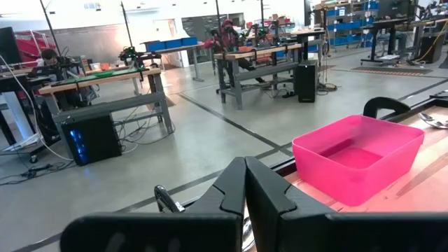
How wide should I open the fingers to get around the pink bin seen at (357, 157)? about 0.204 m
